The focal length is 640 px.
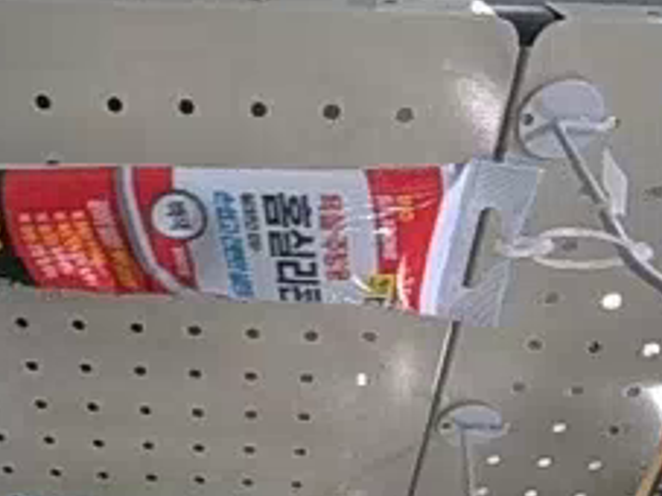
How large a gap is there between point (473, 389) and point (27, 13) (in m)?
0.274

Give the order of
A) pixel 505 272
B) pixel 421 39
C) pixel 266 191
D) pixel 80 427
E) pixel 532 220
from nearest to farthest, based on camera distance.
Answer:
1. pixel 266 191
2. pixel 505 272
3. pixel 421 39
4. pixel 532 220
5. pixel 80 427

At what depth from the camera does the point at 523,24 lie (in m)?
0.244

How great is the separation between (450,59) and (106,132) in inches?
5.47

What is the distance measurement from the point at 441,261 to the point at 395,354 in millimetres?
155

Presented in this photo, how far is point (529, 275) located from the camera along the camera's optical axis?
11.92 inches

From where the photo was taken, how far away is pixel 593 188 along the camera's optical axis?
21.7 centimetres

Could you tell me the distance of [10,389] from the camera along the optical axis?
1.065 ft

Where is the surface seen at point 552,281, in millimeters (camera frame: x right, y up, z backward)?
(101, -15, -306)

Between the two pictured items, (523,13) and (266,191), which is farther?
(523,13)

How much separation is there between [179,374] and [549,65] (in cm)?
22.4

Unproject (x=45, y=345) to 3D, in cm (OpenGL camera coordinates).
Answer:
(-14.7, -5.0, -31.0)

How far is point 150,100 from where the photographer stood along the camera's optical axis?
0.803ft

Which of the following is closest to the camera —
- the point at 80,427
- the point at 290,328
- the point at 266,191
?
the point at 266,191

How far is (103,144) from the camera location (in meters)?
0.253

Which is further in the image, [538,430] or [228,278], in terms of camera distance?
[538,430]

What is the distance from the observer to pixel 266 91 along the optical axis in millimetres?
247

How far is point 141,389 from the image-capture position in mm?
329

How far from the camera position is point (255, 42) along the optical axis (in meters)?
0.236

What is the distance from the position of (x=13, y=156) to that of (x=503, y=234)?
7.78 inches

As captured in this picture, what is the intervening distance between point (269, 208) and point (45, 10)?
0.434 ft

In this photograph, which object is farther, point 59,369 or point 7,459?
point 7,459

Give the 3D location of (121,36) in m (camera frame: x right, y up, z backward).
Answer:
(-0.080, 0.080, -0.231)
